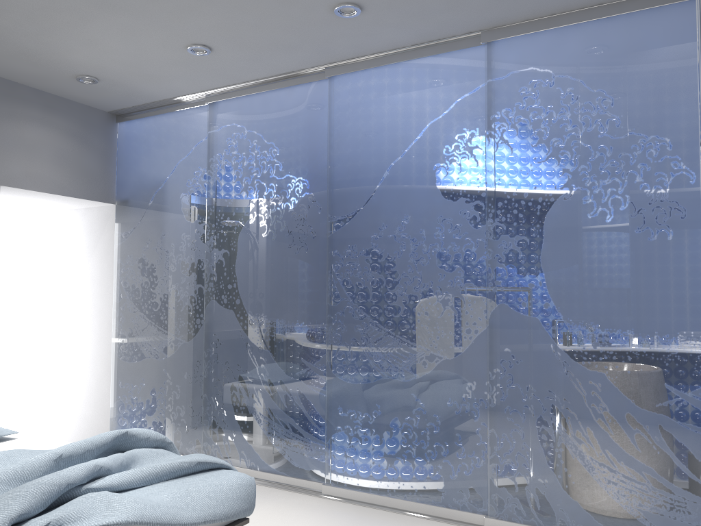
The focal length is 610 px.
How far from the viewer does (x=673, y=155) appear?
2.90 m

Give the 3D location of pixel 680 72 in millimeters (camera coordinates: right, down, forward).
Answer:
(1582, -913, 2908)

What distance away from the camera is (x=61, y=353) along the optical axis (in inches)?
208

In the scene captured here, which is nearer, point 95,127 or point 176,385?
point 176,385

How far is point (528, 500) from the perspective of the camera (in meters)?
3.16

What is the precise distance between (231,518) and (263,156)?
2456 millimetres

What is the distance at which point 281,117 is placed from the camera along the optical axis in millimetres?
4154

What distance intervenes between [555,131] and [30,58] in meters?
3.24

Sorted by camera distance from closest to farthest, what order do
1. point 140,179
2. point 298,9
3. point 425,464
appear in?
point 298,9 < point 425,464 < point 140,179

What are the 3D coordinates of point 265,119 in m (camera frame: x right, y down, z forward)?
(-0.59, -1.00, 4.23)

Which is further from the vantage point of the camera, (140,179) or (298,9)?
(140,179)

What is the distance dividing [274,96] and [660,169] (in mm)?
2484

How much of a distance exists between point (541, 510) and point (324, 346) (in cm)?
156

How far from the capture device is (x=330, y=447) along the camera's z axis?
3803mm

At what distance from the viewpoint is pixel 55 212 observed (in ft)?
17.8

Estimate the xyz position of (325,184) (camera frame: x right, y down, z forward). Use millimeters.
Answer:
(-162, -510, 3948)

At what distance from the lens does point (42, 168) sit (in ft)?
14.6

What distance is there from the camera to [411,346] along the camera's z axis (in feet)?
11.7

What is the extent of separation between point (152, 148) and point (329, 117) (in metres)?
1.69

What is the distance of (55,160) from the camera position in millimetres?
4542

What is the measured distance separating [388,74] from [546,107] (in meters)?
1.01

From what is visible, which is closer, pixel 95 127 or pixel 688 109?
pixel 688 109

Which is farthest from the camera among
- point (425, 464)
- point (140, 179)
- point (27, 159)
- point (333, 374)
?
point (140, 179)
